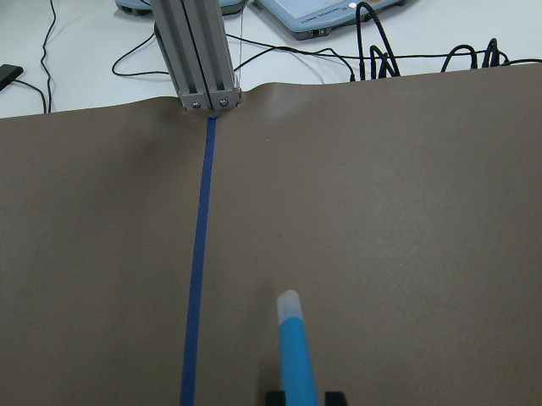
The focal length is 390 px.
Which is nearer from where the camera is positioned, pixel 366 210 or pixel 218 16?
pixel 366 210

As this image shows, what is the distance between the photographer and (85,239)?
375 mm

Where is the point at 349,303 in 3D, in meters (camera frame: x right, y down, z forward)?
(0.062, 0.081, 0.310)

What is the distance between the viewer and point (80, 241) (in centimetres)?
37.5

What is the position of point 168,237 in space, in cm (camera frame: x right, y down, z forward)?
(-9.6, 3.4, 36.7)

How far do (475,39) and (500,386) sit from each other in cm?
61.4

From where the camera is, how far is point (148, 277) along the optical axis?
34.4 cm

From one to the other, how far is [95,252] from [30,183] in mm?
139

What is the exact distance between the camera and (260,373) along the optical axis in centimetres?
28.4

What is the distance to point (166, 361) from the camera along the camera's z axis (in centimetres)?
29.7

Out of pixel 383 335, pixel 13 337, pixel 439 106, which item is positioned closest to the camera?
pixel 383 335

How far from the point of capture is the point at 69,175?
0.43 meters

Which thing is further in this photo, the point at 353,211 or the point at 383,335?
the point at 353,211

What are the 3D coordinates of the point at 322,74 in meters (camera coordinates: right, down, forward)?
(0.087, -0.218, 0.665)

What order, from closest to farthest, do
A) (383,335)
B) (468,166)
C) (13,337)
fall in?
(383,335)
(13,337)
(468,166)

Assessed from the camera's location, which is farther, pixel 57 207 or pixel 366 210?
pixel 57 207

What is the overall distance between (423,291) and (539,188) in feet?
0.52

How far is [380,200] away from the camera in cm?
36.7

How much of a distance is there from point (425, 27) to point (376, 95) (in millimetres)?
362

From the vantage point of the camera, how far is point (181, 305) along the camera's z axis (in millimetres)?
324

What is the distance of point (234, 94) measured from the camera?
0.46m

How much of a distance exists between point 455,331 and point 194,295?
0.20m

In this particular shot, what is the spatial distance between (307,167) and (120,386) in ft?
0.84
